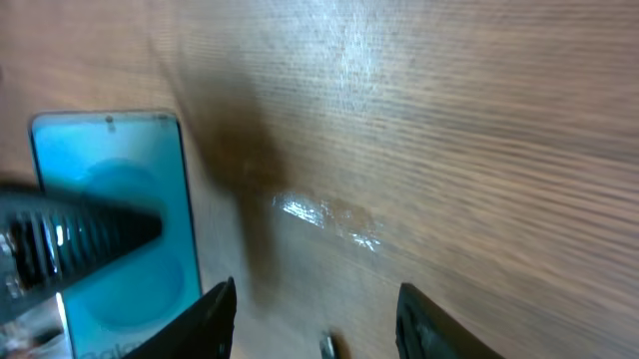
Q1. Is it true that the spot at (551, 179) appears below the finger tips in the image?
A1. no

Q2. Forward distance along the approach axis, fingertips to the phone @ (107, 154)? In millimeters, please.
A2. 69

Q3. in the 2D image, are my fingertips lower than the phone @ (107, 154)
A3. yes

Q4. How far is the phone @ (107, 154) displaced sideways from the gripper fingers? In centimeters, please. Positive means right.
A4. -9.8

